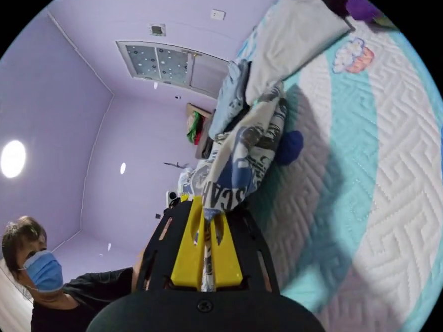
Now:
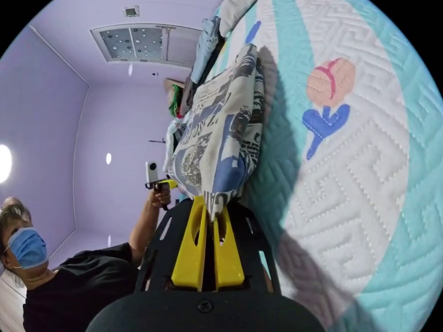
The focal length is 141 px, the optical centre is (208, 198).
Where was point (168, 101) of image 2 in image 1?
[187, 127]
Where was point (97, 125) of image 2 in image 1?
[116, 138]
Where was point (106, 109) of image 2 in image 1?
[127, 123]
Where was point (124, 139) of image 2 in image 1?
[141, 156]
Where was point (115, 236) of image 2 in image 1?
[118, 247]
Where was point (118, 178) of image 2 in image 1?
[130, 193]
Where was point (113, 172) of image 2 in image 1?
[126, 186]
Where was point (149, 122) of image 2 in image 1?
[167, 143]
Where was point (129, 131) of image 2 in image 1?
[147, 149]
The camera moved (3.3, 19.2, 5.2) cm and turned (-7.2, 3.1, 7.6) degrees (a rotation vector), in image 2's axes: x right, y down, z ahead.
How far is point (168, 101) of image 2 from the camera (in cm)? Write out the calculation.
In image 1: (187, 127)
Lens distortion: too large to triangulate
Depth by eye: about 224.6 cm
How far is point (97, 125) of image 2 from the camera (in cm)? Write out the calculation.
In image 1: (116, 138)
Lens distortion: too large to triangulate
Depth by eye: about 207.0 cm
